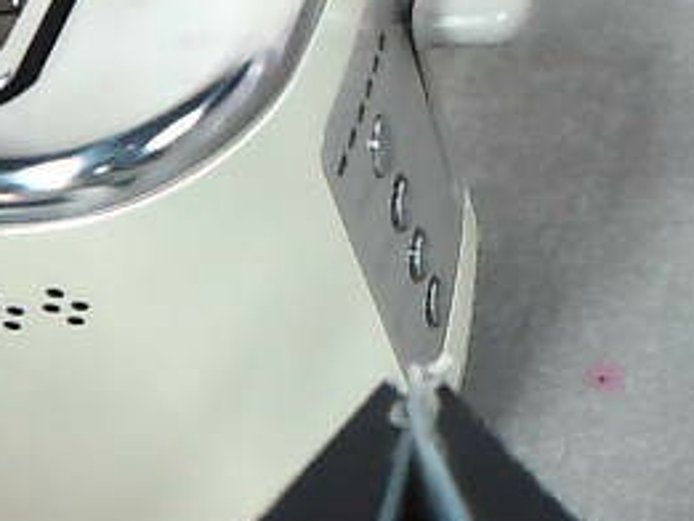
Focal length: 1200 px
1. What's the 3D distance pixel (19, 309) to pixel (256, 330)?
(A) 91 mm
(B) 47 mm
B
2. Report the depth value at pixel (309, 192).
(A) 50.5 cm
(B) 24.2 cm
B
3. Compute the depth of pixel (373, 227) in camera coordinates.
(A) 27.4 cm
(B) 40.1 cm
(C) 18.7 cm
A
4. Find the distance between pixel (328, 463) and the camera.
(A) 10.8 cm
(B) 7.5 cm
A
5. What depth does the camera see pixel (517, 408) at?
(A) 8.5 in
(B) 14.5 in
B
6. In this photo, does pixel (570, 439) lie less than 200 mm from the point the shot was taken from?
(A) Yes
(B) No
B
